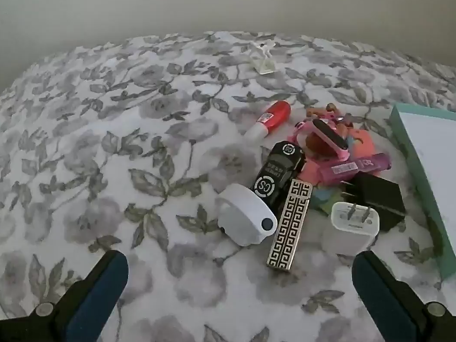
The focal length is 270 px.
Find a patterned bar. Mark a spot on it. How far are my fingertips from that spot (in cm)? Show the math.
Where the fingertips would meet: at (237, 246), depth ≈ 13.1 cm
Patterned bar: at (283, 247), depth ≈ 21.0 cm
Ahead = object depth - fingertip depth = 21.0 - 13.1 = 7.9 cm
Right of the fingertips ≈ 3.7 cm
Down from the fingertips ≈ 2.3 cm
Distance = √(ahead² + right² + down²) = √(7.9² + 3.7² + 2.3²) = 9.0 cm
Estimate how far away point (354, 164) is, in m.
0.242
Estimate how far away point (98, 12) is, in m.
0.534
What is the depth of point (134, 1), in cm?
51.3
